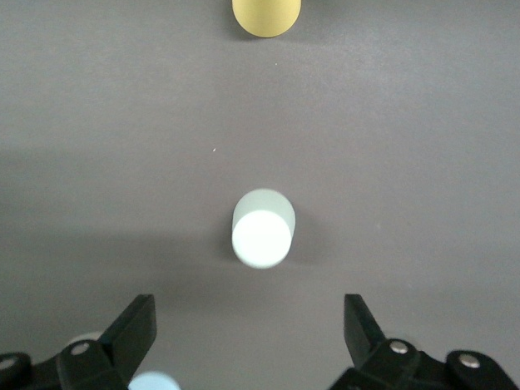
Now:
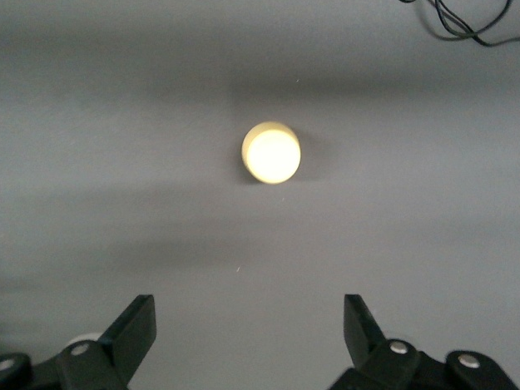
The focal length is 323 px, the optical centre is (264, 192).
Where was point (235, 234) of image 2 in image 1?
[214, 103]
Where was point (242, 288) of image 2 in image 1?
[216, 176]
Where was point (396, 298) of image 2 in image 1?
[406, 210]
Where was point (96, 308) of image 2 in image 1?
[40, 185]
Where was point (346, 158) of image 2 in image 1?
[355, 19]
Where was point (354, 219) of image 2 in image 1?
[359, 99]
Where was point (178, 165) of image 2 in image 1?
[154, 10]
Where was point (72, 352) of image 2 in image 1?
on the gripper
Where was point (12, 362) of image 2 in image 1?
on the gripper
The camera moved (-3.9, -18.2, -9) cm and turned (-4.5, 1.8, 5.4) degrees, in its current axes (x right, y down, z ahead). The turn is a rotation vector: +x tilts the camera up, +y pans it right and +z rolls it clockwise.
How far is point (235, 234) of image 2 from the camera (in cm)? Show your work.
Same point in image 1: (214, 103)
Lens distortion: small
Corrected for the turn = (214, 103) rotated by (4.5, -1.8, -5.4) degrees = (193, 80)
Disparity in y = 80 - 234 = -154 px
Pixels from centre = 80 - 192 = -112 px
Depth = (focal length × move down - pixels from centre × move ahead) / disparity = (323 × (-18.2) - (-112) × (-9)) / (-154) = (-5878.6 - 1008) / (-154) = -6886.6 / (-154) = 44.7 cm
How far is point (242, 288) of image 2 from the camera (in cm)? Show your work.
Same point in image 1: (216, 176)
Lens distortion: small
Corrected for the turn = (216, 176) rotated by (4.5, -1.8, -5.4) degrees = (203, 155)
Disparity in y = 155 - 288 = -133 px
Pixels from centre = 155 - 192 = -37 px
Depth = (focal length × move down - pixels from centre × move ahead) / disparity = (323 × (-18.2) - (-37) × (-9)) / (-133) = (-5878.6 - 333) / (-133) = -6211.6 / (-133) = 46.7 cm
